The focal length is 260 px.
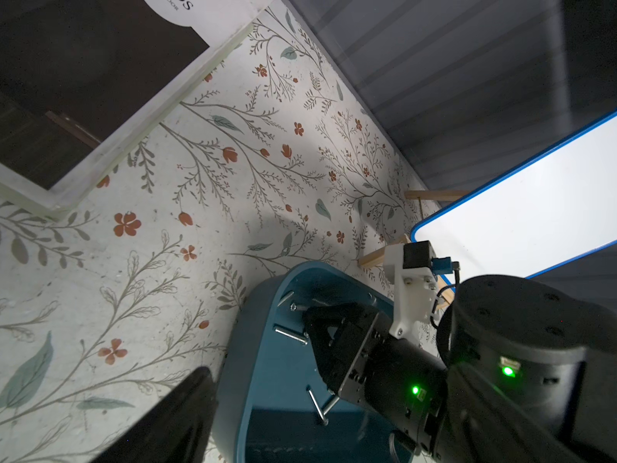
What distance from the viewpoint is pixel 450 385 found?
0.090m

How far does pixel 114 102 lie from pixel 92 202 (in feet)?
0.205

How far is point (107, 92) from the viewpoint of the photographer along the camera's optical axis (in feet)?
0.521

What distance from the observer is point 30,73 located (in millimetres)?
140

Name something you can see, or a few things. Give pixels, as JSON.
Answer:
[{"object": "box wall", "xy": [240, 361]}]

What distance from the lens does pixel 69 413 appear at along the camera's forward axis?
159 mm

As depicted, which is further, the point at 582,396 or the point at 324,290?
the point at 324,290

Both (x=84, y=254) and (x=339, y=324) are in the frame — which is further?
(x=339, y=324)

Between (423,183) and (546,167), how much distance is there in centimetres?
36.3

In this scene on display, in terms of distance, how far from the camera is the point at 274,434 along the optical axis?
23.7cm

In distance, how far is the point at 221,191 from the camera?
0.792 ft

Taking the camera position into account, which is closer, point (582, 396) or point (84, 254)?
point (582, 396)

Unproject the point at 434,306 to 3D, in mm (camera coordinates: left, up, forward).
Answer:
(-109, -61, 217)

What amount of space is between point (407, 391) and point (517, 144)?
52.3 centimetres

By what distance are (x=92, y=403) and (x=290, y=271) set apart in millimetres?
138

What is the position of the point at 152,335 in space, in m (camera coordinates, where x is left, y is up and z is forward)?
(0.108, -0.068, 0.190)

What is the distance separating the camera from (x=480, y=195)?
0.272 m

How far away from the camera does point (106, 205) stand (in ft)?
0.607
